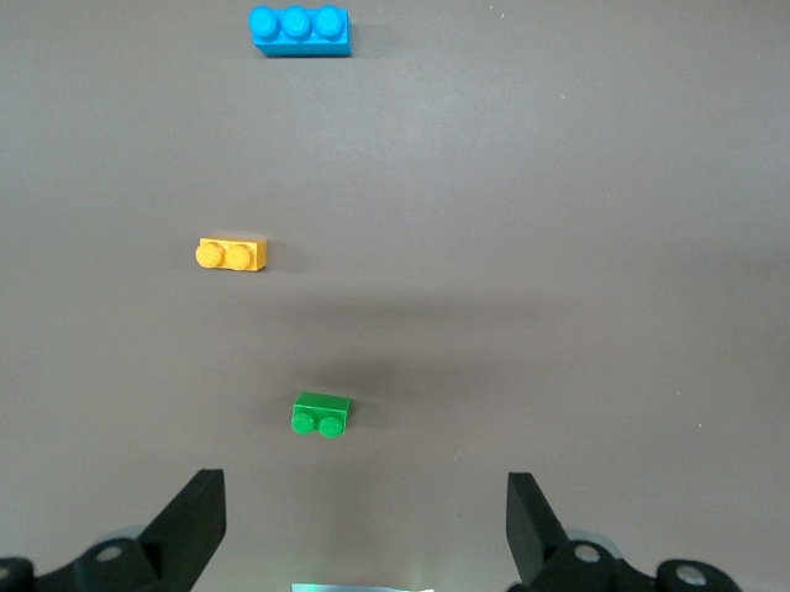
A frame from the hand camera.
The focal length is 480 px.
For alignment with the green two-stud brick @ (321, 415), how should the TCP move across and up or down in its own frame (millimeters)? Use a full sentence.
The in-plane displacement from the gripper axis to the green two-stud brick @ (321, 415) amounts to 78 mm left and 100 mm down.
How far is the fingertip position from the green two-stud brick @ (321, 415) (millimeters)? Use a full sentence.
Measured from the fingertips, the green two-stud brick @ (321, 415) is 394 mm away.
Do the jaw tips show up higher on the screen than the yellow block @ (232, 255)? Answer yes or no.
No.
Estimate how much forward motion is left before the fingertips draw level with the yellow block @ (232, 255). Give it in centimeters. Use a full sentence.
The forward offset of the yellow block @ (232, 255) from the gripper's fingertips along the tool axis is 35.2 cm.
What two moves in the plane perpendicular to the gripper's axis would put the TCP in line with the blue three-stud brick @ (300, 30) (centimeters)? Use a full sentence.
To center the blue three-stud brick @ (300, 30) on the tool axis, the gripper moves 8.3 cm left and 29.3 cm up.
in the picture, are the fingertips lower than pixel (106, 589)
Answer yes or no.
No.
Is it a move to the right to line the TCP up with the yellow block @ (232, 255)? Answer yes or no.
No
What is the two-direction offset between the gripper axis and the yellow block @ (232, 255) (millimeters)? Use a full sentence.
Aligning the claw with the yellow block @ (232, 255) in the gripper's frame takes 167 mm left and 80 mm up.
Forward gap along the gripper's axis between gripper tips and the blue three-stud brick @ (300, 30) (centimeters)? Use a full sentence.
In the gripper's forward direction, the gap from the tips to the blue three-stud brick @ (300, 30) measures 31.3 cm.
